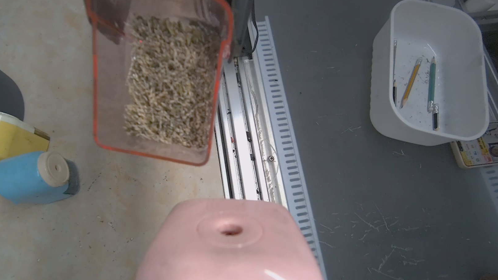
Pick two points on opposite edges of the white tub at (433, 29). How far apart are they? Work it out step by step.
True size ≈ 26.6 cm
Edge pixels: (428, 145), (433, 3)
Apparent size = sqrt((433 - 428)^2 + (145 - 3)^2) = 142 px
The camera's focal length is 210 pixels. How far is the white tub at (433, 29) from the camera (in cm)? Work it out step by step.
Depth = focal length * true size / apparent size = 210 * 26.6 / 142 = 39.3 cm
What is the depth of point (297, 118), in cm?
41.9
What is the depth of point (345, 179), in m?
0.385
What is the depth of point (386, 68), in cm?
39.4
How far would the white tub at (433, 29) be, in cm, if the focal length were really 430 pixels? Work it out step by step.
Depth = focal length * true size / apparent size = 430 * 26.6 / 142 = 80.5 cm
